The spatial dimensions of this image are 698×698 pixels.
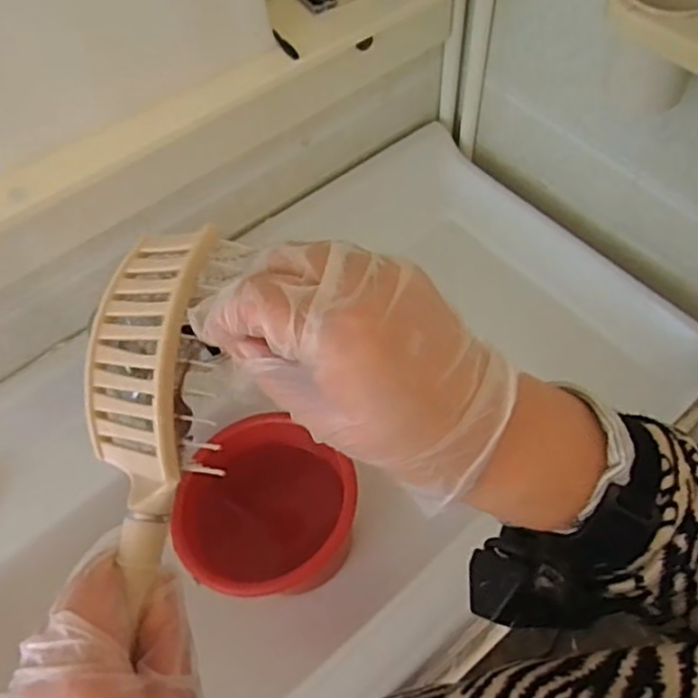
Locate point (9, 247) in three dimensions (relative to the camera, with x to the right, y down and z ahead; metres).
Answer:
(-0.300, -0.089, 0.606)

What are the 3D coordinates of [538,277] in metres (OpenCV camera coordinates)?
(0.236, -0.088, 0.807)

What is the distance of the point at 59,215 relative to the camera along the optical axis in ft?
1.998

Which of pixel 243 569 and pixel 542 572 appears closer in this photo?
pixel 542 572

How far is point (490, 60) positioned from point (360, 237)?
27.1cm

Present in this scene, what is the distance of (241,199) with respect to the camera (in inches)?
29.83

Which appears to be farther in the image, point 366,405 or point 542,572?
point 542,572

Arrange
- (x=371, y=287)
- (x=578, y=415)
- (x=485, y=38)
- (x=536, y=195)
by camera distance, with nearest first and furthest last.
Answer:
(x=371, y=287) → (x=578, y=415) → (x=485, y=38) → (x=536, y=195)

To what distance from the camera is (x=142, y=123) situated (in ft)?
1.681

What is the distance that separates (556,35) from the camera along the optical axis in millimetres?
699

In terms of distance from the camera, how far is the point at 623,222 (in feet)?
2.533

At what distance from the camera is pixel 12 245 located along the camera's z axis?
0.605m

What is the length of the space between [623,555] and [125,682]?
22.5 cm

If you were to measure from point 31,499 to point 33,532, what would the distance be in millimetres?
34

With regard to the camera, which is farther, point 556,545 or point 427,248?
point 427,248

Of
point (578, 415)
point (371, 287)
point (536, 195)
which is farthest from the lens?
point (536, 195)

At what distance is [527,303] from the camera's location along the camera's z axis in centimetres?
82.0

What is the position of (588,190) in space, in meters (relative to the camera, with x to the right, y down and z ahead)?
(0.290, -0.190, 0.788)

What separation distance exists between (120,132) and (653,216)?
562mm

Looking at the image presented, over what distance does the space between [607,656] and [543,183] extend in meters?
0.672

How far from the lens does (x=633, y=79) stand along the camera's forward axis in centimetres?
56.5

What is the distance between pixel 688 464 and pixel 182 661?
24.8cm

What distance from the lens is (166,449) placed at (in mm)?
286
